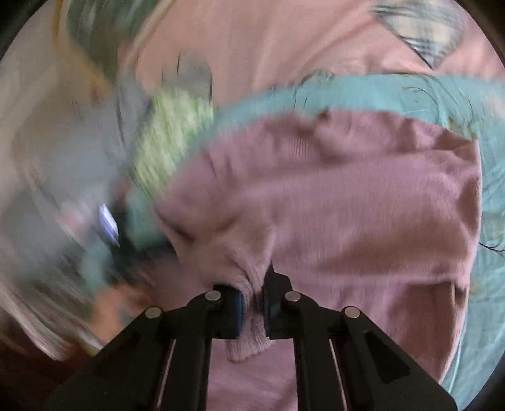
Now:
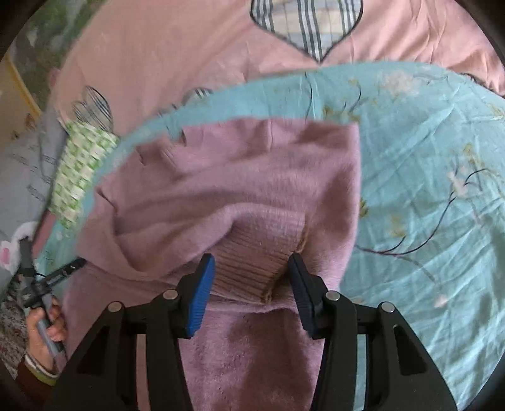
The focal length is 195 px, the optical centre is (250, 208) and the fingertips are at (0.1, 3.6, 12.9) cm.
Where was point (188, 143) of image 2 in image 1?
[336, 125]
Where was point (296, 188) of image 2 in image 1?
[445, 187]
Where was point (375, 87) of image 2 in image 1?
[481, 107]
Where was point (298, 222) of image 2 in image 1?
[447, 215]
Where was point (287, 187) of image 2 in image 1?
[438, 185]
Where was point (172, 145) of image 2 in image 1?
[315, 123]
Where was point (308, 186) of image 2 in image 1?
[452, 188]
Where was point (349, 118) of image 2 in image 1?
[468, 132]
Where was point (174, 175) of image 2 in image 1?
[329, 155]
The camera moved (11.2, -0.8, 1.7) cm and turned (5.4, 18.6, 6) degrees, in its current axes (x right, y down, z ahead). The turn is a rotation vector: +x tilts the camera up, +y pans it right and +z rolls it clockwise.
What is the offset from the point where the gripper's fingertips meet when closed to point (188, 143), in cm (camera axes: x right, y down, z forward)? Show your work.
Match in image 1: (336, 125)
Lens distortion: too large to triangulate
Depth by eye ≈ 23.9 cm
Right of the camera ≈ -8.1 cm
Down from the camera ≈ -8.7 cm
From the fingertips = (right, down, depth) - fingertips = (-8.1, -8.7, 23.9) - (0.1, 3.6, 12.9) = (-8.2, -12.3, 11.0) cm
Between the fingers? no
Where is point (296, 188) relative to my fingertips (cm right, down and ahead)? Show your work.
Match in image 1: (445, 187)
Lens distortion: too large to triangulate
Depth by eye ≈ 16.7 cm
Right of the camera ≈ 4.1 cm
Down from the camera ≈ -1.8 cm
From the fingertips = (right, down, depth) - fingertips = (4.1, -1.8, 16.7) - (0.1, 3.6, 12.9) = (4.0, -5.4, 3.8) cm
Between the fingers? no
